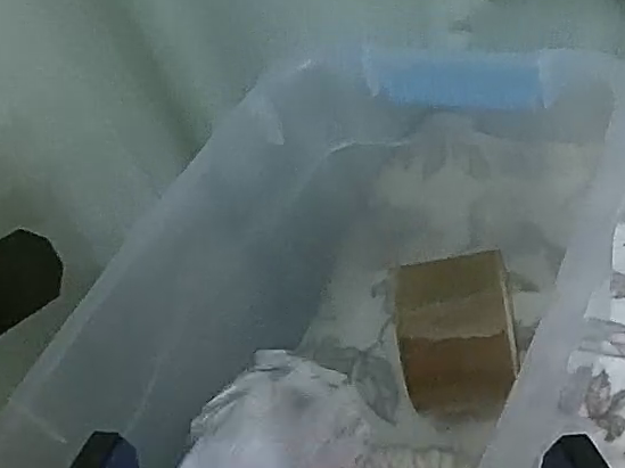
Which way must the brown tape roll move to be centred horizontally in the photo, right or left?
left
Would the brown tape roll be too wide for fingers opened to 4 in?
No.
